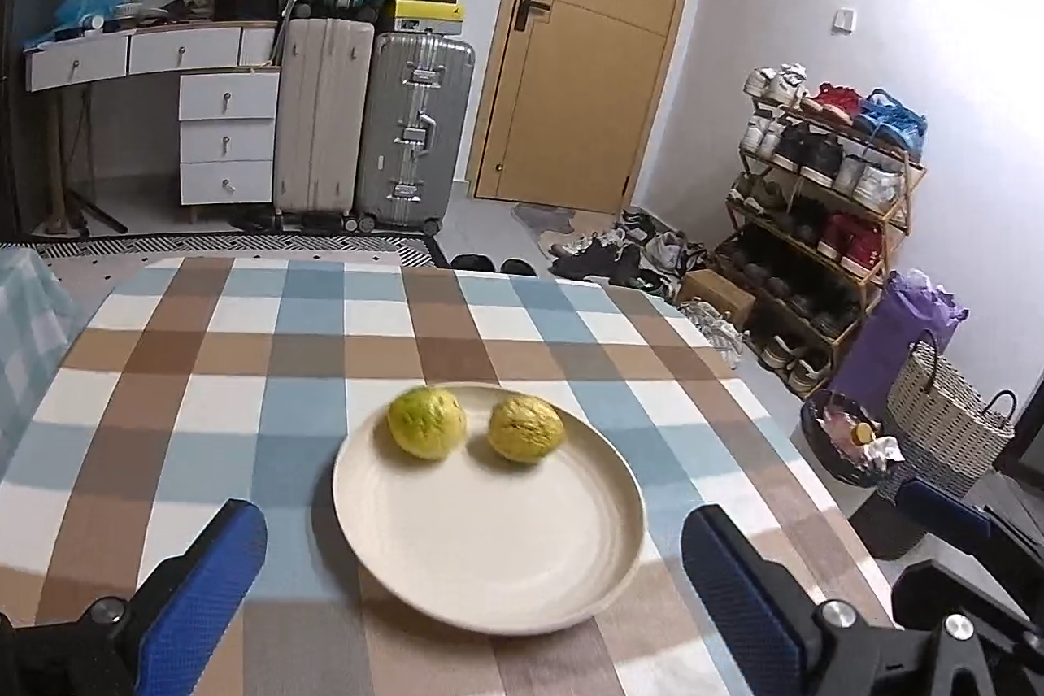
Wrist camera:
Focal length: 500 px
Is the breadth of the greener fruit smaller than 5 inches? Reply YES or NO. YES
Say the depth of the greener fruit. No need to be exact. 12 inches
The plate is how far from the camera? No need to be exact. 11 inches
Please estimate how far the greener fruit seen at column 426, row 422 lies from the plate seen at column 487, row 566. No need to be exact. 4 inches
